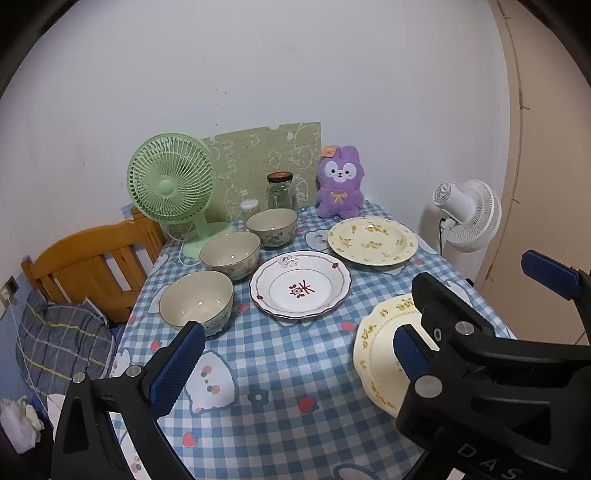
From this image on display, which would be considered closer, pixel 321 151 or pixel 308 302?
pixel 308 302

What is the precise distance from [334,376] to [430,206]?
2.809 feet

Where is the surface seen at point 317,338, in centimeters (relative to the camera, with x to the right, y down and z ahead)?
(3.0, 12.1, 32.4)

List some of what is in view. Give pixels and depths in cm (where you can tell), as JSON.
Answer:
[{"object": "wooden chair", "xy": [92, 266]}, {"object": "green fan", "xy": [172, 185], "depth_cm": 39.7}, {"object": "red flower", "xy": [299, 285], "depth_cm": 42.1}, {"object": "white fan", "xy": [467, 216], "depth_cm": 63.9}, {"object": "purple plush", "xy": [340, 183], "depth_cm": 60.2}, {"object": "glass jar", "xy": [282, 192]}]

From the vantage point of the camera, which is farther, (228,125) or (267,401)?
(228,125)

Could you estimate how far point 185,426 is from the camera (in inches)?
8.24

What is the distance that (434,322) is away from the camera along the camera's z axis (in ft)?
0.23

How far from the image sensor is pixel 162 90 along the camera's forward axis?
16.85 inches

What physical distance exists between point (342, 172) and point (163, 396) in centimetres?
63.7

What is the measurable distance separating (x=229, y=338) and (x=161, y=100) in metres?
0.65

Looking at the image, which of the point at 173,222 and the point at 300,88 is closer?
the point at 173,222

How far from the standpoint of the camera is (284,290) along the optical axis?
0.41 meters

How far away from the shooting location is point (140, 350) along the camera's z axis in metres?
0.31

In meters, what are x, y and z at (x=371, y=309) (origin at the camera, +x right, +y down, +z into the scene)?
(0.122, 0.085, 0.358)

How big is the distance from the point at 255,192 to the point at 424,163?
2.116 feet

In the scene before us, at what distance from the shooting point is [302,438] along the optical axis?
202 mm

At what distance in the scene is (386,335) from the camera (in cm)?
29.9

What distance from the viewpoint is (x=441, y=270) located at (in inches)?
16.33
